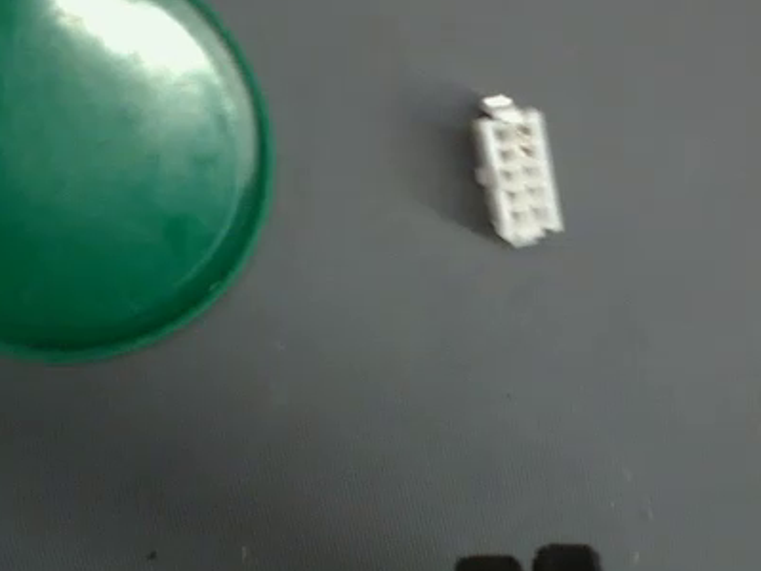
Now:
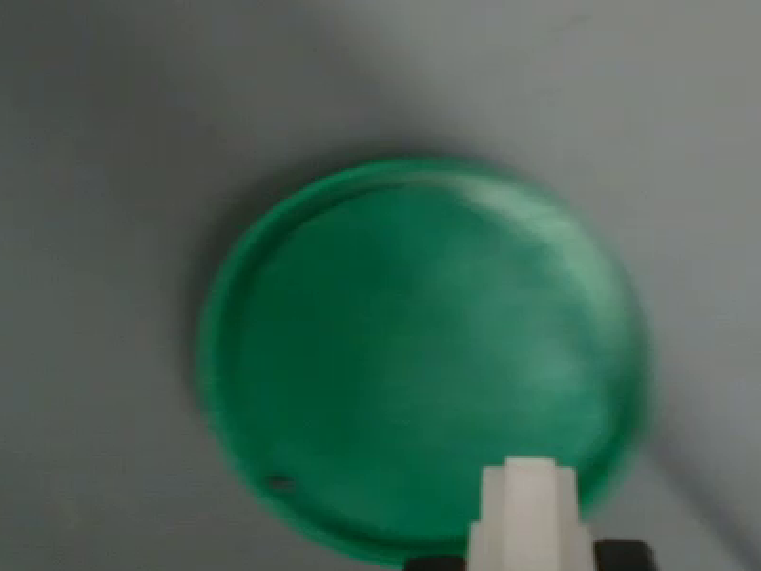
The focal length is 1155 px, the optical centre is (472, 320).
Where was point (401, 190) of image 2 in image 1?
out of view
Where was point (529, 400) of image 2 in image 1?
[162, 145]
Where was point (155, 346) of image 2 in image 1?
out of view
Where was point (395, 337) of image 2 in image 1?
[9, 125]
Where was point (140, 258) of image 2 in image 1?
out of view
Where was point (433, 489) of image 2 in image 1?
[110, 267]
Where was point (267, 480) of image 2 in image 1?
out of view
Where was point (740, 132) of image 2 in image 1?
out of view
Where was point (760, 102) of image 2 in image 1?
out of view
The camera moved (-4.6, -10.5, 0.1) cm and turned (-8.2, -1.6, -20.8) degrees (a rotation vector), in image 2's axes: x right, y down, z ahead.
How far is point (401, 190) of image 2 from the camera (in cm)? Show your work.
Match in image 1: out of view, so can't triangulate
Estimated depth ≈ 21.7 cm
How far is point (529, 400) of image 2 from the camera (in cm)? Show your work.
Match in image 1: (162, 145)
Lens distortion: small
Without the rotation = (162, 145) rotated by (8.2, 1.6, 20.8) degrees = (299, -122)
Parallax in y = -122 - 400 = -522 px
Pixels from centre = -122 - 320 = -442 px
Depth = (focal length * move down - pixels from centre * move ahead) / parallax = (1155 * (-10.5) - (-442) * 0.1) / (-522) = (-12127.5 - (-44.2)) / (-522) = -12083.3 / (-522) = 23.1 cm
